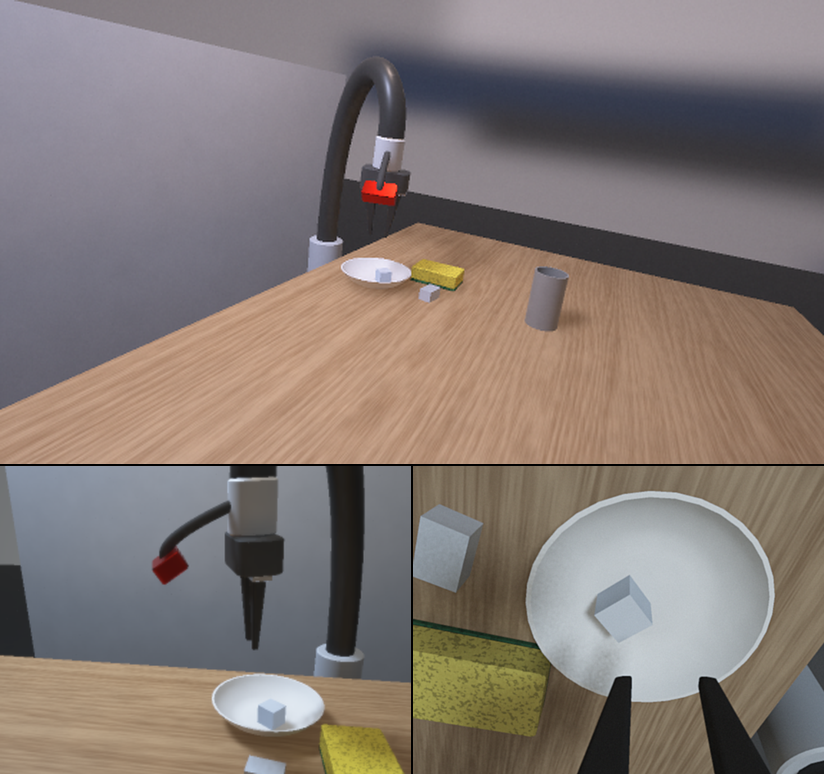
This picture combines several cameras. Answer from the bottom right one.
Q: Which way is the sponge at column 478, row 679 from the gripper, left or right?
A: left
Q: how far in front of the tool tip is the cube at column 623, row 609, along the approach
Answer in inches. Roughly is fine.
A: 3
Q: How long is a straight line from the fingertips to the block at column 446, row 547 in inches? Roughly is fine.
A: 6
